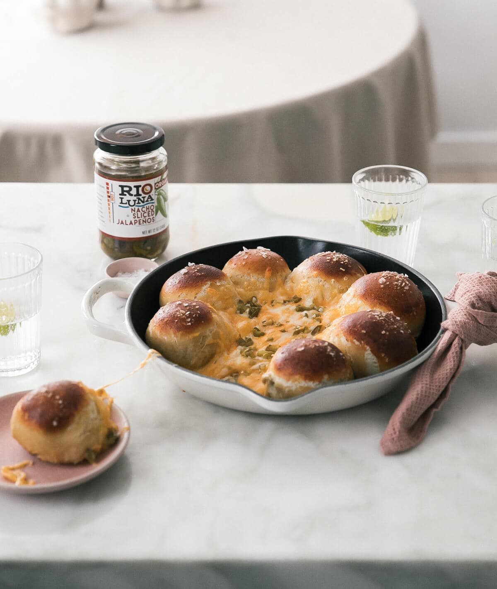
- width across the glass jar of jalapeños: 3 inches
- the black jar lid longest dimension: 3 inches
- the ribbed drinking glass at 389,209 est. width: 3 inches
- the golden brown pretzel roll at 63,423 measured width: 3 inches
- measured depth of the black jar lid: 43 inches
